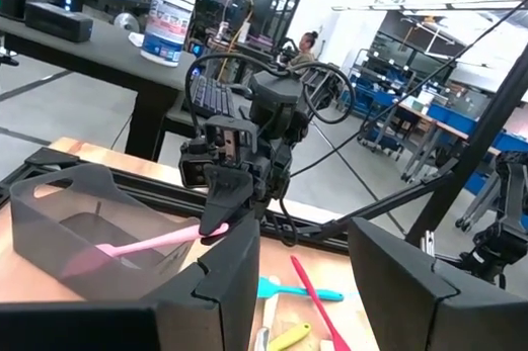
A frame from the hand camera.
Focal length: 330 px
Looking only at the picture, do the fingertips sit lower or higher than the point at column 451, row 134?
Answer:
Lower
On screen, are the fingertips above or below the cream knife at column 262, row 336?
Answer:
Above
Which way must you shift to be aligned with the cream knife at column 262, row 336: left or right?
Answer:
Left
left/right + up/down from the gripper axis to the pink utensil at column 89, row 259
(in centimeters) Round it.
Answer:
Left: 20 centimeters, then down: 14 centimeters
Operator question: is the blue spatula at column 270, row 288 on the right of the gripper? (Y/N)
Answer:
N
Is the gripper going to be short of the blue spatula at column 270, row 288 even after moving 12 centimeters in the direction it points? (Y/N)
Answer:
Y
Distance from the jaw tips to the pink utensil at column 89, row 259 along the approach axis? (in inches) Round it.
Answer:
7 inches
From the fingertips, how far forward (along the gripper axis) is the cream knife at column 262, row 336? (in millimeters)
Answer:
209 millimeters
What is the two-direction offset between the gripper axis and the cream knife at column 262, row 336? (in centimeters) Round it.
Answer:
Left: 2 centimeters, then down: 27 centimeters
